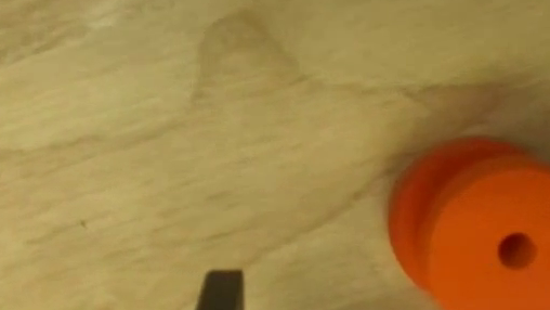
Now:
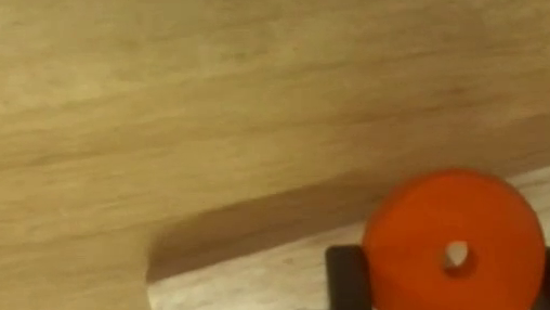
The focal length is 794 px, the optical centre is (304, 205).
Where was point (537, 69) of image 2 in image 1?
out of view
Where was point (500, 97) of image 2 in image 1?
out of view
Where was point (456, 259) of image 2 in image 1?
moved
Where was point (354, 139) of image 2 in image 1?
out of view
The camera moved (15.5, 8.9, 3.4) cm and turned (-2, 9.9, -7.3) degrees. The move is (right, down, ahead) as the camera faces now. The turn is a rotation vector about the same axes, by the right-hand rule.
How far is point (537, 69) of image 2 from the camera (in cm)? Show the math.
Same point in image 1: out of view, so can't triangulate
Depth ≈ 18.7 cm
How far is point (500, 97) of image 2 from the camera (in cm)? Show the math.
Same point in image 1: out of view, so can't triangulate
Depth ≈ 18.8 cm
